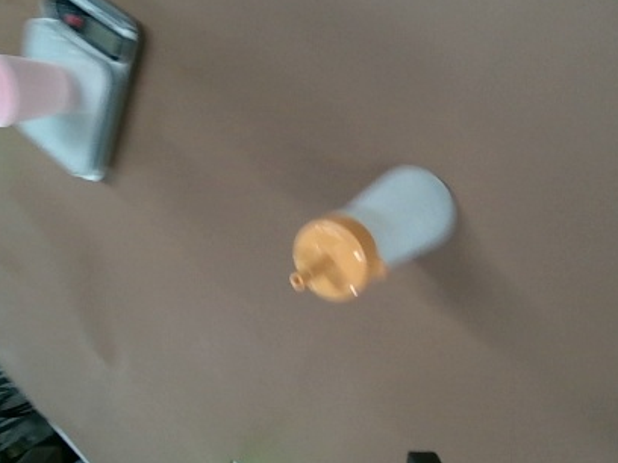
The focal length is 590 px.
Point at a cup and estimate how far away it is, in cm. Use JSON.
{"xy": [9, 88], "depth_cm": 59.2}
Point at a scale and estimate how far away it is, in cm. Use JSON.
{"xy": [84, 35], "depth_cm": 65.1}
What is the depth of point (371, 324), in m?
0.560
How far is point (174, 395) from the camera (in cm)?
76.2
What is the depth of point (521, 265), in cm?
46.4
